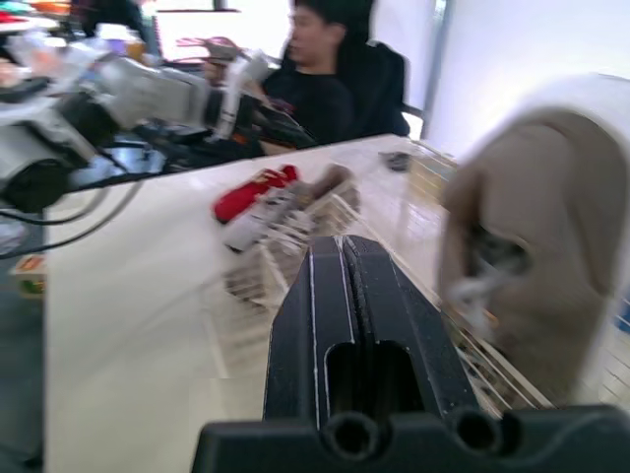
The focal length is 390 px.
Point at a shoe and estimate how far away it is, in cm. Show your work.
Position in the image: (239, 199)
Edges: (215, 215), (294, 166)
Span in the image = √((294 − 215)² + (215 − 166)²) = 93 px
True span ≈ 15.9 cm
Depth = focal length × true span ÷ span in the image = 390 × 15.9 ÷ 93 = 66.7 cm
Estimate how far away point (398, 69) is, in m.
1.128
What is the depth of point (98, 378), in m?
0.393
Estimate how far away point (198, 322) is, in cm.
45.7
